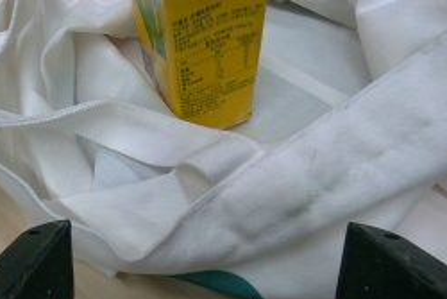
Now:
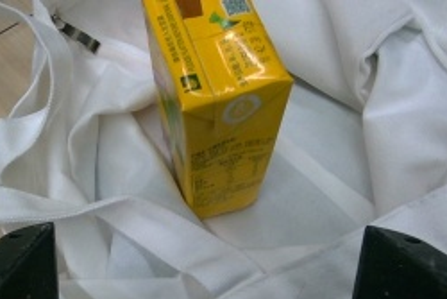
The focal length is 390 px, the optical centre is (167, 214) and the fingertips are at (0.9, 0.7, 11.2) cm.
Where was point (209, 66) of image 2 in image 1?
out of view
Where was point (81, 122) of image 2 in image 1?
[54, 39]
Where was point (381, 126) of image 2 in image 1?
[378, 17]
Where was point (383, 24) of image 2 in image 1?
out of view
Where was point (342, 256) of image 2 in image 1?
[355, 116]
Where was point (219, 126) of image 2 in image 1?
out of view
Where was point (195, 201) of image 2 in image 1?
[184, 107]
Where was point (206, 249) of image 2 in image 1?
[200, 141]
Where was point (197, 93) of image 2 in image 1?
out of view
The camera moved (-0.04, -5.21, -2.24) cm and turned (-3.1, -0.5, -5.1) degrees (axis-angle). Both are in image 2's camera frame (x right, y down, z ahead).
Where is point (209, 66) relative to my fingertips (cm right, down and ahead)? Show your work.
Same point in image 1: out of view, so can't triangulate
Depth ~ 13.5 cm
Right of the camera = (x - centre x) * depth / focal length = (209 - 167) * 13.5 / 390 = 1.5 cm
Down from the camera = (y - centre y) * depth / focal length = (66 - 214) * 13.5 / 390 = -5.1 cm
From the fingertips = (right, down, depth) - fingertips = (1.5, -5.1, 13.5) - (0.9, 0.7, 11.2) = (0.6, -5.8, 2.3) cm
Between the fingers? no
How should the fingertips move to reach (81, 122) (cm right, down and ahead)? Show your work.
Same point in image 1: (54, 39)
Lens distortion: small
With the camera's turn undone = (54, 39) rotated by (3.1, 0.5, 5.1) degrees = (72, 4)
Parallax in y = 4 - 122 = -118 px
Pixels from centre = 4 - 214 = -210 px
Depth = (focal length * move down - pixels from centre * move ahead) / parallax = (390 * (-5.21) - (-210) * (-2.24)) / (-118) = (-2031.9 - 470.4) / (-118) = -2502.3 / (-118) = 21.2 cm
Right of the camera = (x - centre x) * depth / focal length = (81 - 167) * 21.2 / 390 = -4.7 cm
Down from the camera = (y - centre y) * depth / focal length = (122 - 214) * 21.2 / 390 = -5.0 cm
From the fingertips = (right, down, depth) - fingertips = (-4.7, -5.0, 21.2) - (0.9, 0.7, 11.2) = (-5.6, -5.7, 10.0) cm
Between the fingers? no
